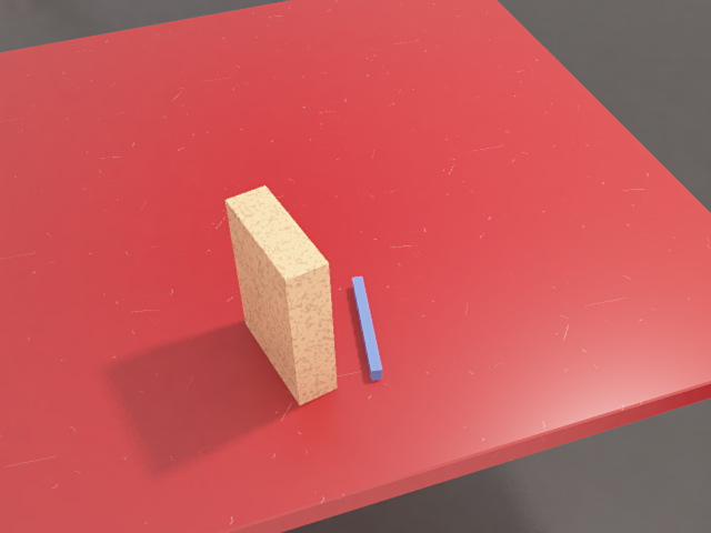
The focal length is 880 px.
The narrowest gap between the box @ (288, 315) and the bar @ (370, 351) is 1.4 inches.
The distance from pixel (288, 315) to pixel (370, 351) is 5.7 inches.
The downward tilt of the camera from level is 43 degrees.
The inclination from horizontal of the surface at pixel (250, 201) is 0 degrees.
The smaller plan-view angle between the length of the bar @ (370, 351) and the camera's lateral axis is 82 degrees.
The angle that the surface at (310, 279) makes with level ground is 90 degrees.
